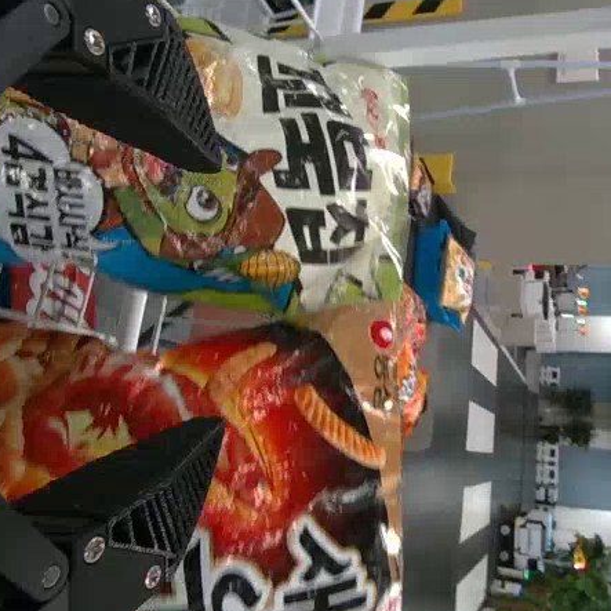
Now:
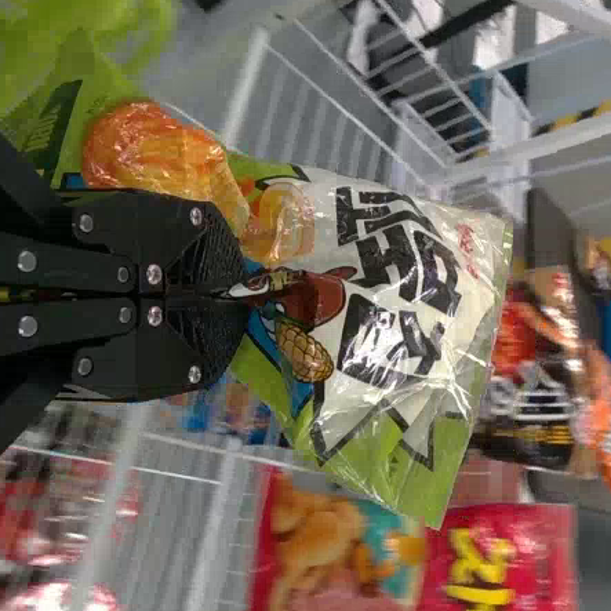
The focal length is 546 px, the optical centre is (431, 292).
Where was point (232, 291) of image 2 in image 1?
moved
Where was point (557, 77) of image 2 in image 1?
out of view
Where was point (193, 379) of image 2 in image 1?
on the gripper
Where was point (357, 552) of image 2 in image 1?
out of view
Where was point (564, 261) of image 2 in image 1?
hidden
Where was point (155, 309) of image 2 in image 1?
moved
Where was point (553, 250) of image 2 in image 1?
hidden
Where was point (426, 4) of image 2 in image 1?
out of view
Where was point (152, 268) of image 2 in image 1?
moved
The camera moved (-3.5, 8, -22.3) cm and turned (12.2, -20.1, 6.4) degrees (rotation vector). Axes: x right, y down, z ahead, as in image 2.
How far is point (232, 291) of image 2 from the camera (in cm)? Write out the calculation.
Same point in image 1: it moved, so can't triangulate
Depth ≈ 15.8 cm
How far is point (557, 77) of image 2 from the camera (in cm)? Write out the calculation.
Same point in image 1: out of view, so can't triangulate
Depth ≈ 229.6 cm
